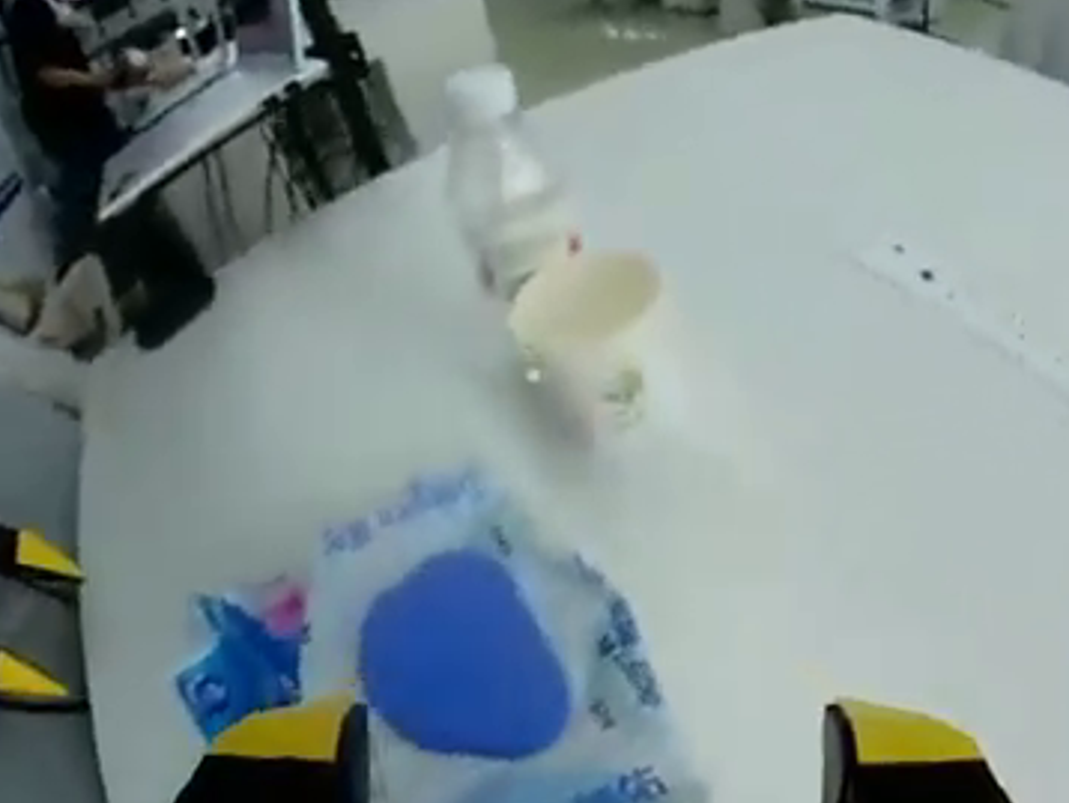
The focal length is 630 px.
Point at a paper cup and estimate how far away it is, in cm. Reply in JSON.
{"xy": [583, 311], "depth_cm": 28.1}
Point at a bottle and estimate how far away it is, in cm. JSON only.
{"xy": [503, 192], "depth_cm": 27.4}
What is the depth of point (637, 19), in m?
3.63
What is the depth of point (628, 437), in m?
0.33
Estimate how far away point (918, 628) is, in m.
0.23
